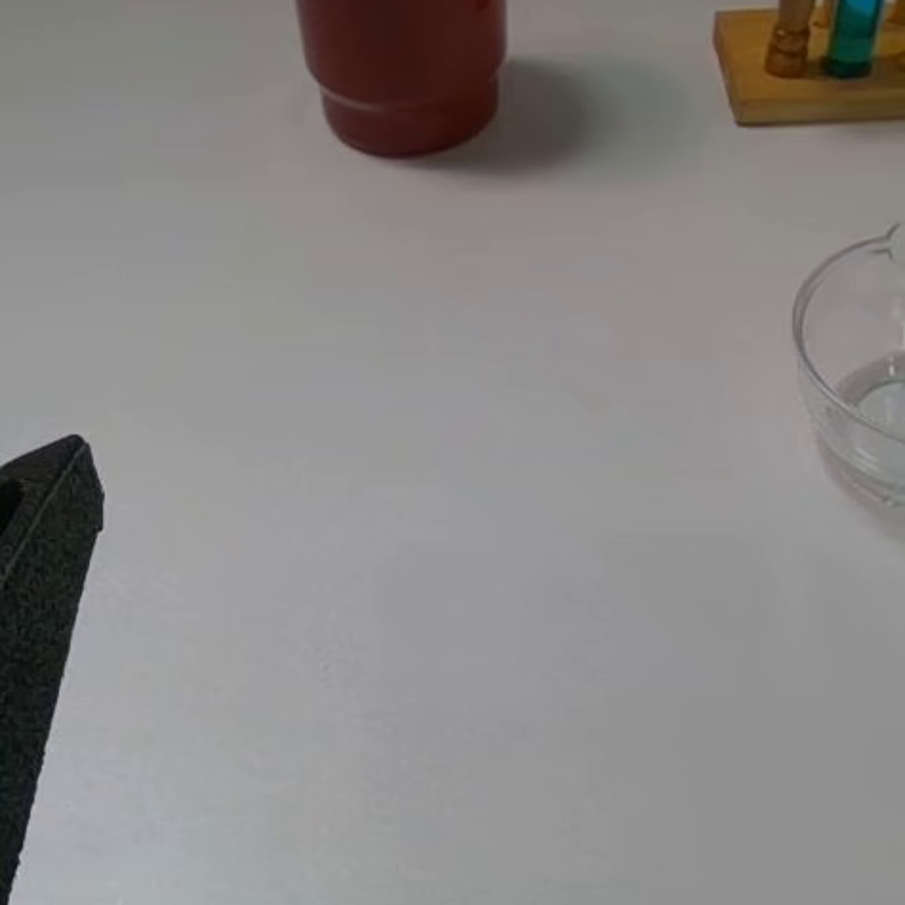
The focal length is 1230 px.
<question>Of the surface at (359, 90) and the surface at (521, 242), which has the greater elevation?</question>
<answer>the surface at (359, 90)</answer>
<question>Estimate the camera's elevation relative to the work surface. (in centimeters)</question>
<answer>28.3cm</answer>
